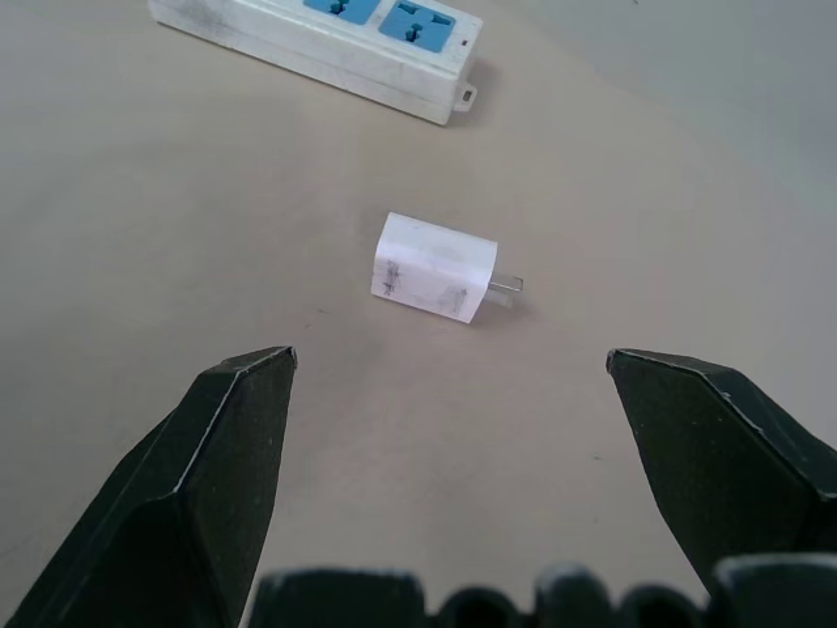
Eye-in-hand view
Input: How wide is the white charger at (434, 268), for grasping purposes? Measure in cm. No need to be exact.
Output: 4 cm or so.
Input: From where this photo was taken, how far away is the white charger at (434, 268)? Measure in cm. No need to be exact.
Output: 20 cm.
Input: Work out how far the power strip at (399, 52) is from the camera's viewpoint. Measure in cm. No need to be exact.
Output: I'd say 25 cm.
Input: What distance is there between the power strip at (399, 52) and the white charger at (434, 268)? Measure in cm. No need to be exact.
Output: Around 12 cm, point to point.
